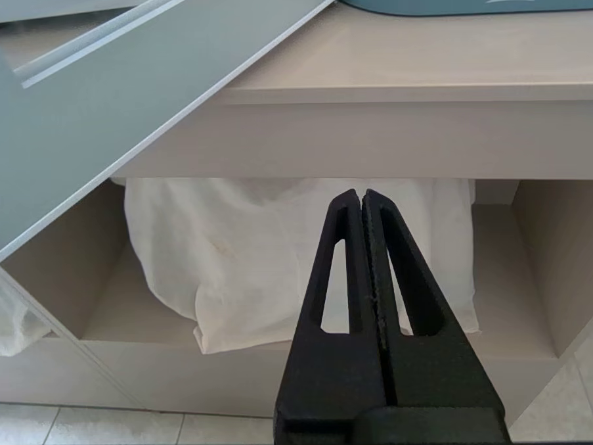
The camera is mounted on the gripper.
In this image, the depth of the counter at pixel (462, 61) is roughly 344 millimeters.
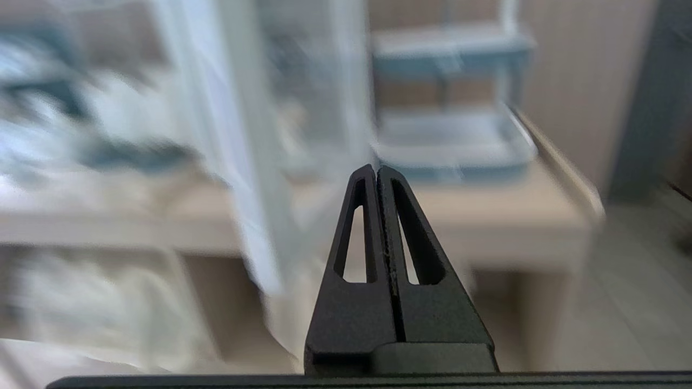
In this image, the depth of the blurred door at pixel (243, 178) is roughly 376 millimeters.
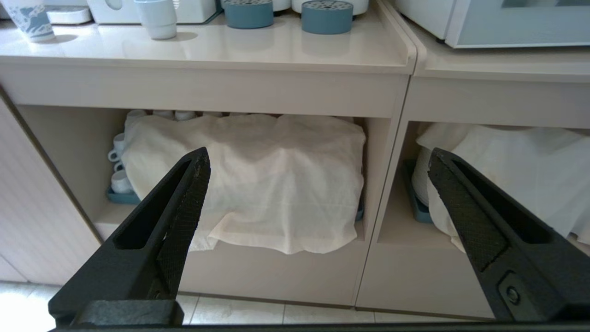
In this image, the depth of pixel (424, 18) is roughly 655 millimeters.
